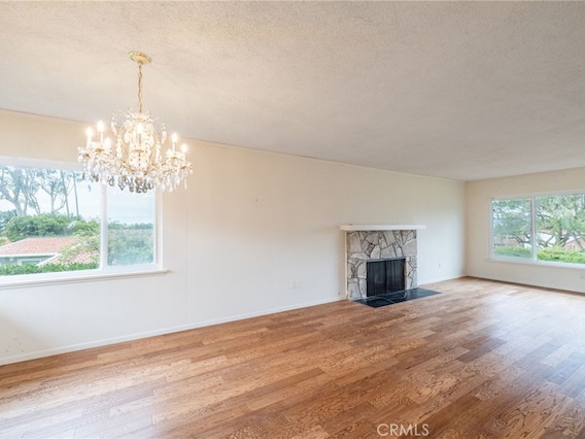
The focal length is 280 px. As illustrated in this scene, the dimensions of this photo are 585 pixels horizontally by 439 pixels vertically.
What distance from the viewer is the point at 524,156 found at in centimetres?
444

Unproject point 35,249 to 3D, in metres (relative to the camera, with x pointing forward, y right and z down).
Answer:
(3.21, -2.83, 0.34)

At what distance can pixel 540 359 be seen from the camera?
9.27 ft

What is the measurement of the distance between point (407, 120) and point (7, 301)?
15.2 feet

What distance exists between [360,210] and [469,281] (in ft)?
11.5

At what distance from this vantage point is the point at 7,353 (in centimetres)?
299

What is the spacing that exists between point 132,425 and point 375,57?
124 inches

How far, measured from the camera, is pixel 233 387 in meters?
2.48

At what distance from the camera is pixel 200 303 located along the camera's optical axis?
3929 millimetres

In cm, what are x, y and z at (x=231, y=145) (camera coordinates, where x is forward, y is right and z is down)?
(413, -89, -108)

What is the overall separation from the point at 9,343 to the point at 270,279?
2.96 meters

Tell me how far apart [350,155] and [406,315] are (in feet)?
8.94

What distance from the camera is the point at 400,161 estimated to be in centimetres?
502

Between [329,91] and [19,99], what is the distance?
2909 mm

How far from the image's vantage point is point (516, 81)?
218 centimetres

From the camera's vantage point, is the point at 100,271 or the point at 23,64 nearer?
the point at 23,64

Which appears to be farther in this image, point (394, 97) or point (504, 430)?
point (394, 97)

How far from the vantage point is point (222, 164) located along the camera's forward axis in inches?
161

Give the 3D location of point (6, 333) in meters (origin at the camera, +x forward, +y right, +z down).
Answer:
(2.99, -2.92, 1.17)

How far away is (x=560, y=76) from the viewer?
2.07m

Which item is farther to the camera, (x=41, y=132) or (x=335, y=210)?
(x=335, y=210)

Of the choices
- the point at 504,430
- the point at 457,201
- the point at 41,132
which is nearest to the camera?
the point at 504,430

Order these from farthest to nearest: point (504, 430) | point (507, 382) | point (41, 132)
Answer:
point (41, 132) → point (507, 382) → point (504, 430)
